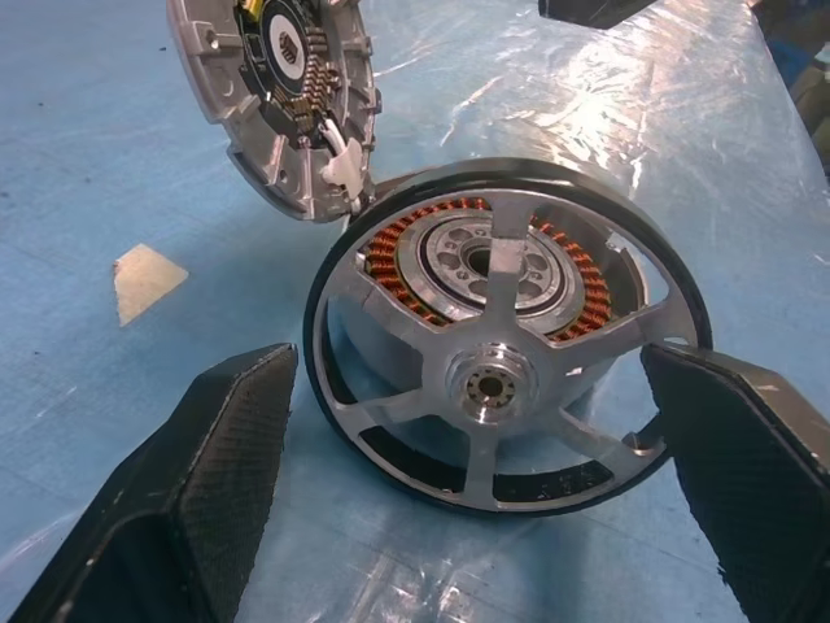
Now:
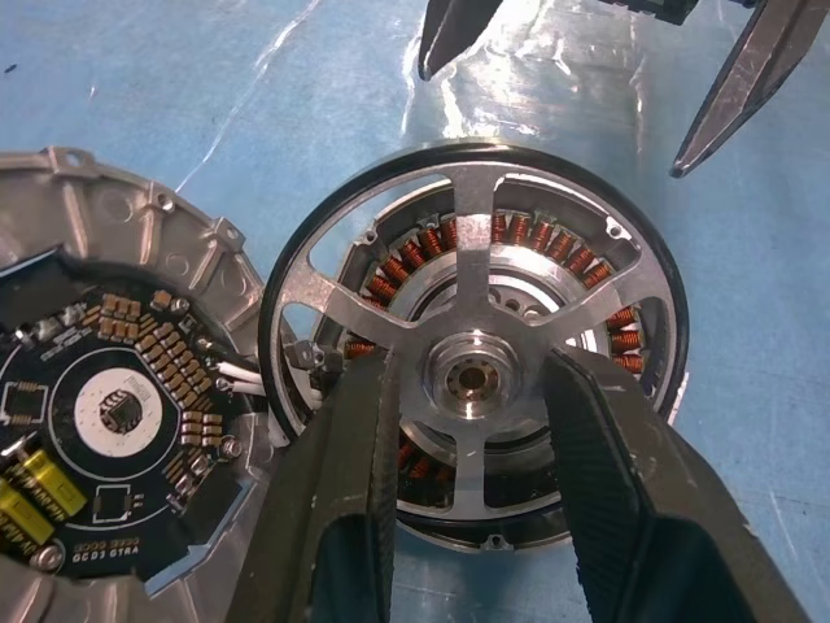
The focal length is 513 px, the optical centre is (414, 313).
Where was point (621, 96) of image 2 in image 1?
[623, 167]
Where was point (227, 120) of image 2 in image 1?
hidden
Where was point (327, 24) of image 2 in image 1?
[402, 79]
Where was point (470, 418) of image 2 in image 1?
moved
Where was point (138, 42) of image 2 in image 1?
hidden
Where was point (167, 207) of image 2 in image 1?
moved
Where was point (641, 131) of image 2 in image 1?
[634, 190]
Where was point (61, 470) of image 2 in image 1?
moved
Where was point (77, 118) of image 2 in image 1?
hidden
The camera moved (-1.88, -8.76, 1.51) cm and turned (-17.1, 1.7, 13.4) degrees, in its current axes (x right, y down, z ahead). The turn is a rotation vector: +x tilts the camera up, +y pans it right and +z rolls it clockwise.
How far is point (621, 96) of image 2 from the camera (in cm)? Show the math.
Match in image 1: (623, 167)
Lens distortion: small
With the camera's turn undone = (623, 167) rotated by (17.1, -1.7, -13.4) degrees = (573, -69)
Parallax in y = -69 - 96 = -165 px
Pixels from centre = -69 - 313 = -382 px
Depth = (focal length * move down - pixels from centre * move ahead) / parallax = (513 * (-8.76) - (-382) * 1.51) / (-165) = (-4493.88 - (-576.82)) / (-165) = -3917.06 / (-165) = 23.7 cm
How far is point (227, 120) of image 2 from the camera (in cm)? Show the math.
Match in image 1: hidden, so can't triangulate
Depth ~ 21.5 cm
